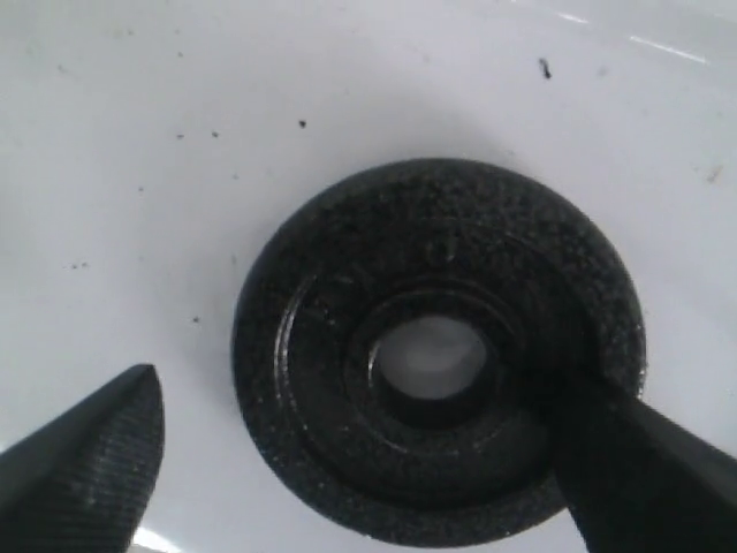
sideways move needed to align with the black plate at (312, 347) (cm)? 1.1cm left
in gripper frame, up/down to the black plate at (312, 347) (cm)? 1.0cm up
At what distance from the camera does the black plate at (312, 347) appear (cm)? approximately 12.2cm
